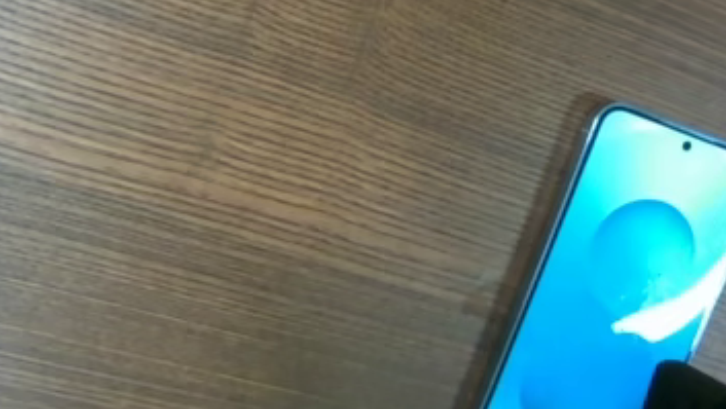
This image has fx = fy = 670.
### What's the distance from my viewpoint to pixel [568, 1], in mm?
About 223 mm from the camera.

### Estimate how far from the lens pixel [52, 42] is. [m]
Looks like 0.188 m.

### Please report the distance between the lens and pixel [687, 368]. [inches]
Close to 3.6 in.

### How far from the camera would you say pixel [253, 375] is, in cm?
The depth is 22.5 cm.

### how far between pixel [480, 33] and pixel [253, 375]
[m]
They're about 0.136 m apart.

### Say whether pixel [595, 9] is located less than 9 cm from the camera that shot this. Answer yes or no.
No

